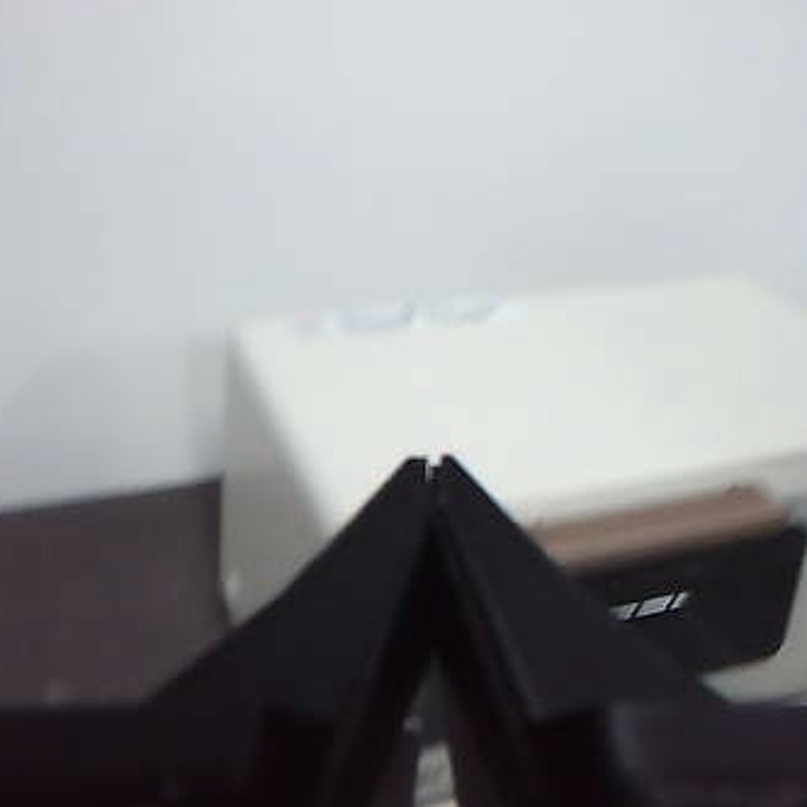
Q: how much do we shift the wrist sideways to center the fingers on the oven near (608, 438)
Use centimeters.
A: 8.7 cm to the right
Q: Would moving the gripper 60 cm in its pointing direction leave it still before the oven near (608, 438)?
A: No
